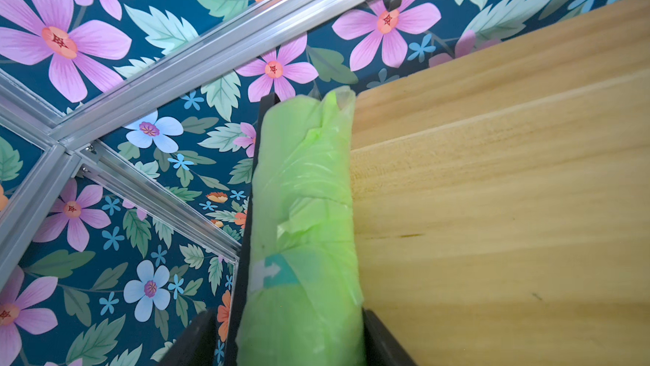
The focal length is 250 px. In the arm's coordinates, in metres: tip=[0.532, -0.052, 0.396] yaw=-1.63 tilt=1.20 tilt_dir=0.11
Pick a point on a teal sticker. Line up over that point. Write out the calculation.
Teal sticker: pixel (272, 272)
Spot straight below the gripper: (289, 322)
Offset right in the picture ≈ 0.003 m
Offset up in the picture ≈ 0.010 m
Picture right, in the arm's axes = (cos(yaw), sin(yaw)) = (cos(-1.63), sin(-1.63)) = (-0.059, -0.998)
Picture up, in the arm's axes = (-sin(yaw), cos(yaw)) = (0.998, -0.059)
Move = offset right * picture right + offset up * picture up = 0.003 * (-0.059, -0.998) + 0.010 * (0.998, -0.059) = (0.010, -0.004) m
Goal = tip + move = (0.532, -0.052) + (0.010, -0.004) = (0.542, -0.056) m
Distance to move = sqrt(0.010^2 + (-0.004)^2) = 0.011 m
Lined up to begin with (within 0.02 m)? 0.011 < 0.02, so yes
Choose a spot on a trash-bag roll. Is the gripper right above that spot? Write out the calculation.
Trash-bag roll: pixel (303, 227)
Spot straight below the gripper: (289, 322)
Offset right in the picture ≈ 0.015 m
Offset up in the picture ≈ 0.024 m
Picture right, in the arm's axes = (cos(yaw), sin(yaw)) = (cos(-1.63), sin(-1.63)) = (-0.059, -0.998)
Picture up, in the arm's axes = (-sin(yaw), cos(yaw)) = (0.998, -0.059)
Move = offset right * picture right + offset up * picture up = 0.015 * (-0.059, -0.998) + 0.024 * (0.998, -0.059) = (0.023, -0.016) m
Goal = tip + move = (0.532, -0.052) + (0.023, -0.016) = (0.555, -0.068) m
Distance to move = sqrt(0.023^2 + (-0.016)^2) = 0.028 m
Lined up (within 0.02 m)? 0.028 >= 0.02, so no
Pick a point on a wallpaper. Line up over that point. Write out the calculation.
Wallpaper: pixel (131, 235)
Spot straight below the gripper: (289, 322)
Offset right in the picture ≈ -0.341 m
Offset up in the picture ≈ 0.176 m
Picture right, in the arm's axes = (cos(yaw), sin(yaw)) = (cos(-1.63), sin(-1.63)) = (-0.059, -0.998)
Picture up, in the arm's axes = (-sin(yaw), cos(yaw)) = (0.998, -0.059)
Move = offset right * picture right + offset up * picture up = -0.341 * (-0.059, -0.998) + 0.176 * (0.998, -0.059) = (0.196, 0.330) m
Goal = tip + move = (0.532, -0.052) + (0.196, 0.330) = (0.728, 0.278) m
Distance to move = sqrt(0.196^2 + 0.330^2) = 0.384 m
Lined up to begin with (within 0.02 m)? 0.384 >= 0.02, so no
